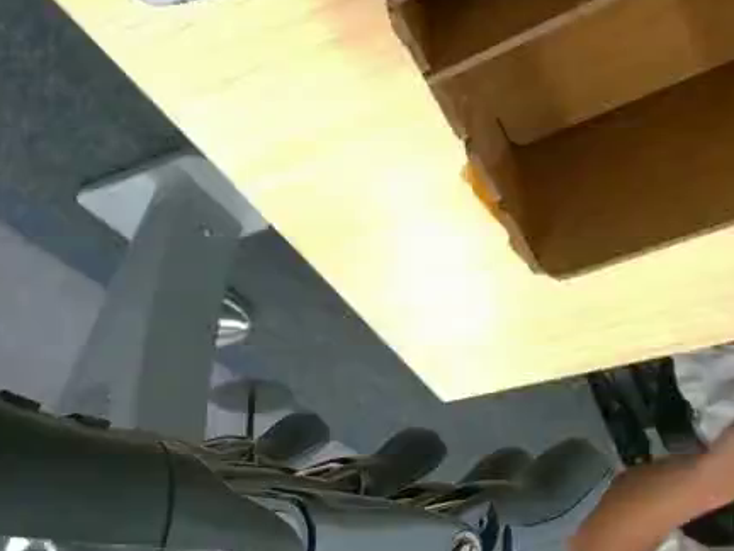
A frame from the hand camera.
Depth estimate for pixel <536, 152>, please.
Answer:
Close to 12.0 in.
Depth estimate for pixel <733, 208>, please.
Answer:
Close to 9.5 in.
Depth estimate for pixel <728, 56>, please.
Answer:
Close to 10.7 in.
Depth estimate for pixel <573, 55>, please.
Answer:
Close to 10.9 in.
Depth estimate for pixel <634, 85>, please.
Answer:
Close to 11.2 in.
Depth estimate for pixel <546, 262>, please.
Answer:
Close to 10.7 in.
